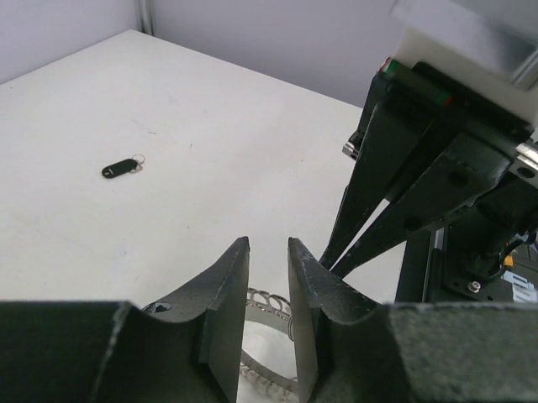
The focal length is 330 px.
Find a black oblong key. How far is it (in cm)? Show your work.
Location: (126, 165)
Edge pixels: (103, 174), (137, 162)
Apparent size = √((137 − 103)² + (174 − 162)²) = 36 px
Physical size ≈ 4.7 cm
Depth = focal length × physical size / apparent size = 330 × 4.7 / 36 = 43.1 cm
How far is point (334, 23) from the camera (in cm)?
63.0
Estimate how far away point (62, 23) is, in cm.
60.9
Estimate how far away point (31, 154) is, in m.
0.45
